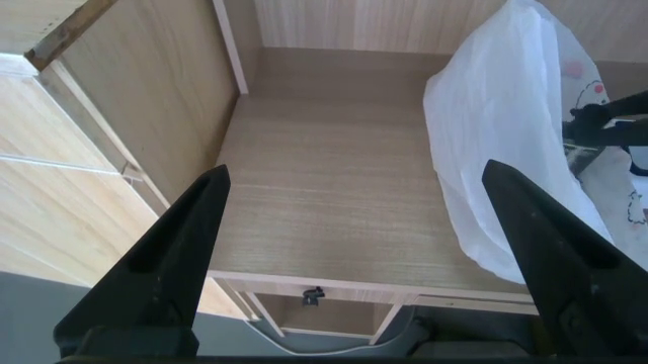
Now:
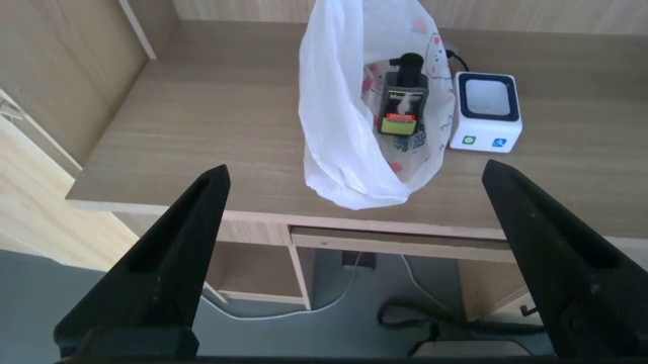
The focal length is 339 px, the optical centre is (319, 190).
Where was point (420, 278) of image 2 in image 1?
hidden
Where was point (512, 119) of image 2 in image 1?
out of view
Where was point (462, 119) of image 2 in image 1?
[633, 178]
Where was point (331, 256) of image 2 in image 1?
hidden
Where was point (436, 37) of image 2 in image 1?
[599, 85]
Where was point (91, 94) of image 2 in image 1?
[193, 139]
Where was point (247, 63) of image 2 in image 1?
[349, 98]
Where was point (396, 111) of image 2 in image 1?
hidden
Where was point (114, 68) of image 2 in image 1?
[212, 107]
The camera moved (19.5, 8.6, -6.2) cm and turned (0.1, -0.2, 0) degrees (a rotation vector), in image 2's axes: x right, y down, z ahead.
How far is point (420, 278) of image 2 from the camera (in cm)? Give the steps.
Match in image 1: hidden, so can't triangulate
Depth ≈ 113.3 cm
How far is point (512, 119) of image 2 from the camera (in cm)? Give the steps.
Match in image 1: out of view, so can't triangulate
Depth ≈ 48.5 cm
